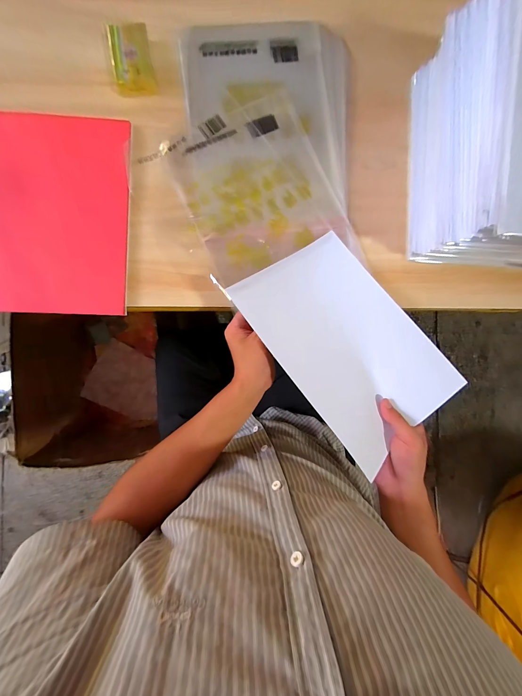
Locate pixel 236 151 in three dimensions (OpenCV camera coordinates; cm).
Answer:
(-3.8, -30.4, 41.1)

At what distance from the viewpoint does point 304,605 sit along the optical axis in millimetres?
191

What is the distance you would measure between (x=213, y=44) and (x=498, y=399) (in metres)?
1.64

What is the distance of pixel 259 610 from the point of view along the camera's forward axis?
18.6 centimetres

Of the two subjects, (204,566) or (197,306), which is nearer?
(204,566)

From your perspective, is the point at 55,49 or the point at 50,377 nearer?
the point at 55,49

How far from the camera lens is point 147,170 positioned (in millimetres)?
402

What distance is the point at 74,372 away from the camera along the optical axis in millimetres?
908

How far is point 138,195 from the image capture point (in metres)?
0.40

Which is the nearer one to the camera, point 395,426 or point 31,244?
point 395,426

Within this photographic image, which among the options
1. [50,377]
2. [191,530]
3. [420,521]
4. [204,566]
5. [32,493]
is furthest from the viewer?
[32,493]

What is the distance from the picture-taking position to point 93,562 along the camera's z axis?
0.804 ft

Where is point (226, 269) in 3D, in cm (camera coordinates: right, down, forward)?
(-5.4, -12.3, 41.5)

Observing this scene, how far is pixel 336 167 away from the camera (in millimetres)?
425

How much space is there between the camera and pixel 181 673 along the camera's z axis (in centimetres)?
15.6

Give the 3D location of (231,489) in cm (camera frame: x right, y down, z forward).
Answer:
(-3.5, 16.8, 31.4)

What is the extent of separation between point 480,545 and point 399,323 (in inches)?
54.49

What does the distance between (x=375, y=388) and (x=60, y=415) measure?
3.098 feet

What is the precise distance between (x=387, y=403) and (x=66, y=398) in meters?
0.97

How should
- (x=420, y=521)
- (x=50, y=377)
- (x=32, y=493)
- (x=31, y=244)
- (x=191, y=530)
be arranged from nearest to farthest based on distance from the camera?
(x=191, y=530) → (x=420, y=521) → (x=31, y=244) → (x=50, y=377) → (x=32, y=493)

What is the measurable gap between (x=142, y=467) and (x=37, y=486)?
1.20m

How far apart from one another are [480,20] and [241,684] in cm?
66.2

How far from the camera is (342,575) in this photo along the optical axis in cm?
21.2
